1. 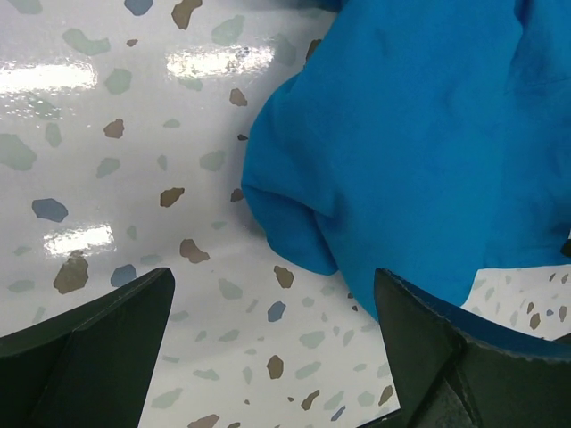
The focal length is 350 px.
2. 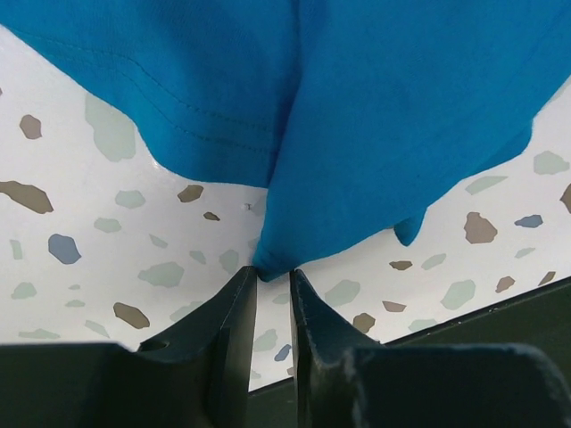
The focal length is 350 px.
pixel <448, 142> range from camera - 10.0 centimetres
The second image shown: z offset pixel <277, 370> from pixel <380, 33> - 11.5 centimetres
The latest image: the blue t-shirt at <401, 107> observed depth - 9.4 centimetres
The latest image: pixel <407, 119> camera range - 9.6 centimetres
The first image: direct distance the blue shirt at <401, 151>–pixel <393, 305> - 8.8 centimetres
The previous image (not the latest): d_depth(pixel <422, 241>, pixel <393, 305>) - 7.6 centimetres
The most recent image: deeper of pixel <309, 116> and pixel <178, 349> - Pixel <309, 116>
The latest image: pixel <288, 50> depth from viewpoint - 8.8 centimetres
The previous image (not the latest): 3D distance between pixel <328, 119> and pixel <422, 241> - 9.2 centimetres
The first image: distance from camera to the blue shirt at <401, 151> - 17.8 centimetres
